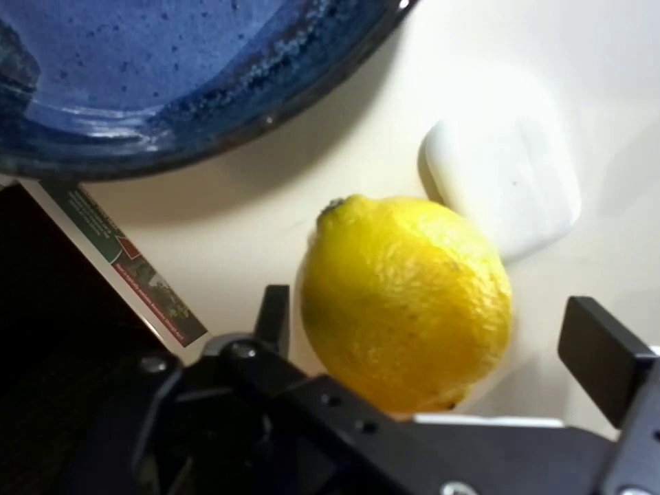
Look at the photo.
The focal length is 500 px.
Is it the surface at (278,115) or the small white block at pixel (512,190) that's closer to the camera? surface at (278,115)
Give me the difference in range between the bright yellow lemon at pixel (405,302) and the surface at (513,456), the first being farther. Use m. Number only. 0.055
ok so the surface at (601,399) and the surface at (625,156), which one is further away from the camera in this shot surface at (625,156)
Could you work out the distance between the small white block at pixel (512,190) and the surface at (625,156) in m? Number only. 0.052
Please tell me the depth of the surface at (331,333) as seen from the camera. Use m. Number only. 0.150
